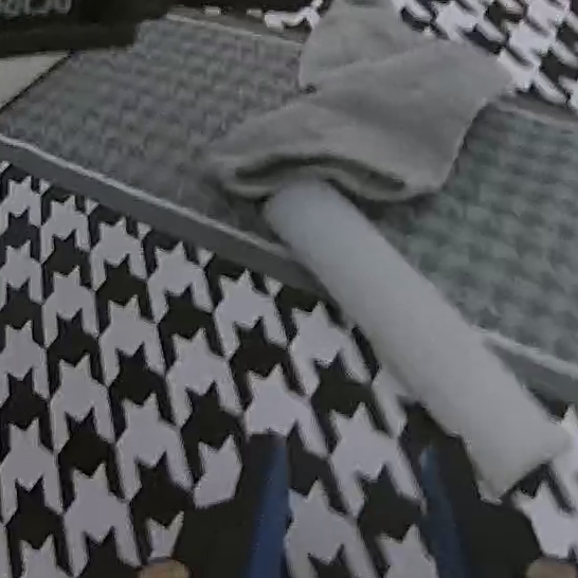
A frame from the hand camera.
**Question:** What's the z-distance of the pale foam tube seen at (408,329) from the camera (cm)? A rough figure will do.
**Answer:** 17

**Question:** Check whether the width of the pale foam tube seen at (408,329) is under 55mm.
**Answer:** Yes

